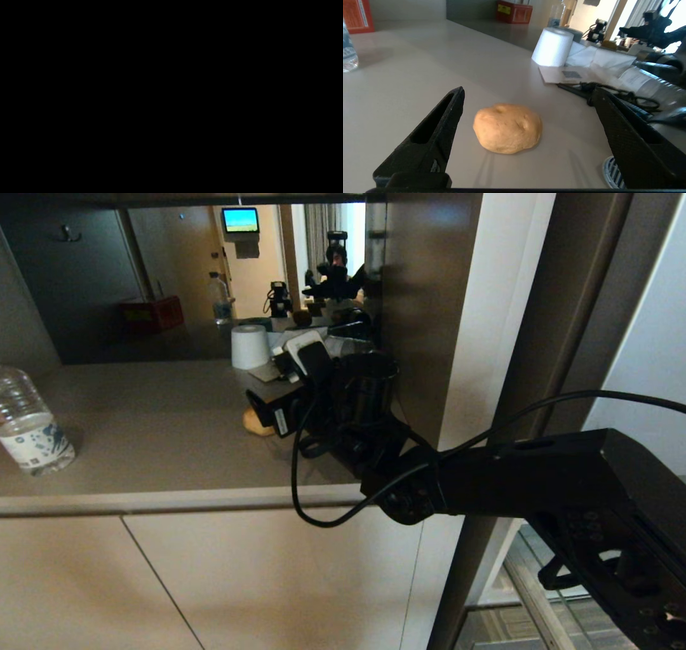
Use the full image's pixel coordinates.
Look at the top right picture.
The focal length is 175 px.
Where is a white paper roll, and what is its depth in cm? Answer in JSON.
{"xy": [552, 46], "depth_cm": 47.6}
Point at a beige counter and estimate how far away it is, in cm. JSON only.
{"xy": [409, 80], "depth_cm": 31.5}
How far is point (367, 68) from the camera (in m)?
0.327
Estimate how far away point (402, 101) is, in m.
0.266
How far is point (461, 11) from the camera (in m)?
0.841
